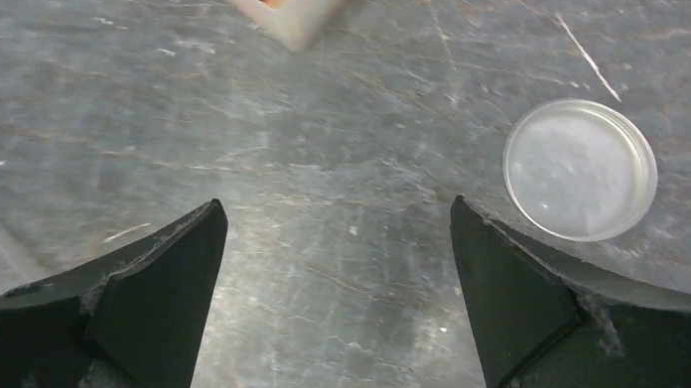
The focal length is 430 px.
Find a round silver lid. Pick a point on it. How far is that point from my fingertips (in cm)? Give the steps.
Where the fingertips would meet: at (336, 209), depth ≈ 15.0 cm
Round silver lid: at (579, 154), depth ≈ 26.3 cm
Forward = object depth - fingertip depth = 26.3 - 15.0 = 11.3 cm
Right of the fingertips ≈ 14.8 cm
Down from the fingertips ≈ -2.1 cm
Distance = √(forward² + right² + down²) = √(11.3² + 14.8² + (-2.1)²) = 18.7 cm
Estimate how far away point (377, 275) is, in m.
0.266
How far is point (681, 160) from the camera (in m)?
0.256
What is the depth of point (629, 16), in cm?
27.7
